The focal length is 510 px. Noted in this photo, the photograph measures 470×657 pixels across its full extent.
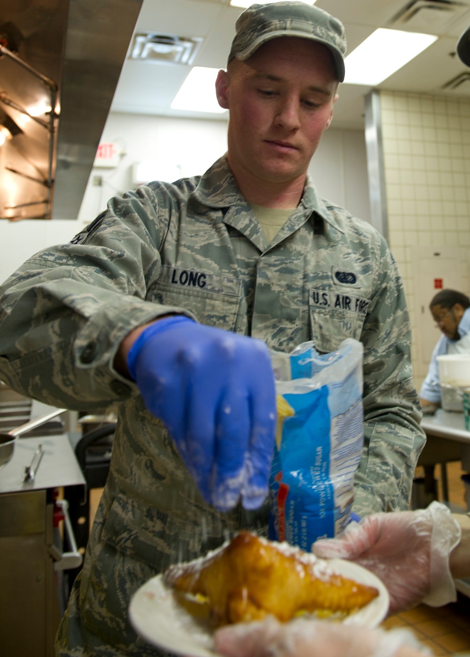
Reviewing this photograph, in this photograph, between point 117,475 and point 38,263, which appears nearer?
point 38,263

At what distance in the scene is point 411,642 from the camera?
1.51 ft

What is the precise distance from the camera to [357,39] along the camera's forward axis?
3.89 meters

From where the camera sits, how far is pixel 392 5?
348cm

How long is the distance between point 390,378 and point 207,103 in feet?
15.0

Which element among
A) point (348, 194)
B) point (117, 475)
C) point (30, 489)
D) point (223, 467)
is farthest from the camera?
point (348, 194)

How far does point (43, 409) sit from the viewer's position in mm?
3721

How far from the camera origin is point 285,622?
0.53 m

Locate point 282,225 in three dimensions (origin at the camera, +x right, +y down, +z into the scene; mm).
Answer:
(107, -232, 1162)

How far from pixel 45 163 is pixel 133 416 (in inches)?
63.4

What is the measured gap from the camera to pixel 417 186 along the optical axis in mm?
4879

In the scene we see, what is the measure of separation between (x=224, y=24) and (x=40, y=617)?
371 centimetres

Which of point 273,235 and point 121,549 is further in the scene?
point 273,235

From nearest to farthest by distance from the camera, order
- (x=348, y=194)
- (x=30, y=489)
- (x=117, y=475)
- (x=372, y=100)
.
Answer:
(x=117, y=475), (x=30, y=489), (x=372, y=100), (x=348, y=194)

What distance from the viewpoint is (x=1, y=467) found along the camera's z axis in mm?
1674

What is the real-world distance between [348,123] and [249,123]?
16.5 ft

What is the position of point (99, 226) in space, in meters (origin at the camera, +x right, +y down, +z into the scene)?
(-0.26, -0.19, 0.98)

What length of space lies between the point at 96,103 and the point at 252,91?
2.79 ft

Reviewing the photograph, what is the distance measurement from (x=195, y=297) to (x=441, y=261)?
438 centimetres

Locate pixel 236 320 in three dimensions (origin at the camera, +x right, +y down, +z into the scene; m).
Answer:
(0.00, -0.02, 1.07)

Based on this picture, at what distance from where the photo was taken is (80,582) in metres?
1.06

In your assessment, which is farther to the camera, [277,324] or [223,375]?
[277,324]

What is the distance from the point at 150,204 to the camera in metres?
1.07
